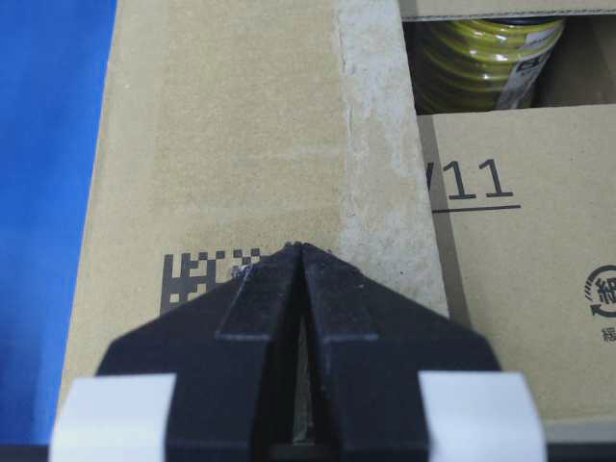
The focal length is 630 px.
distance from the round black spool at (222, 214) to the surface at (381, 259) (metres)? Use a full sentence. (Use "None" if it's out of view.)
None
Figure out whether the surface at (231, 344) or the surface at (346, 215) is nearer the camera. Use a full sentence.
Of the surface at (346, 215) and the surface at (231, 344), the camera is closer to the surface at (231, 344).
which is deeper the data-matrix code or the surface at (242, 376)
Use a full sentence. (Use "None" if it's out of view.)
Given the data-matrix code and the surface at (242, 376), the farther one from the lens is the data-matrix code.
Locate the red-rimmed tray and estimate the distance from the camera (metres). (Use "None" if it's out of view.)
None
